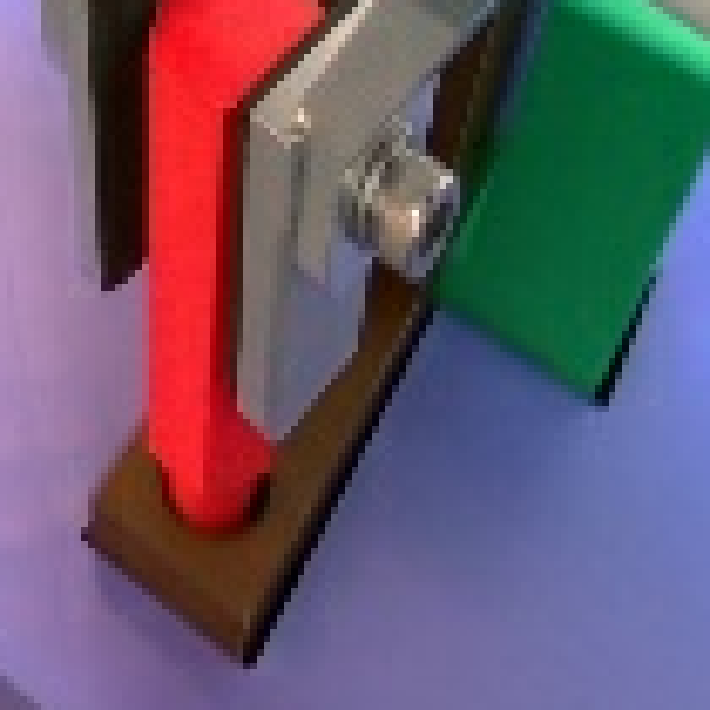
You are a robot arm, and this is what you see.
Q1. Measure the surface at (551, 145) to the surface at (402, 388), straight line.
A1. 0.041 m.

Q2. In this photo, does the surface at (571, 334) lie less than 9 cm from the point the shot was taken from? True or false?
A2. False.

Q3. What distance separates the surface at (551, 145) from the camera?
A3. 0.188 m.

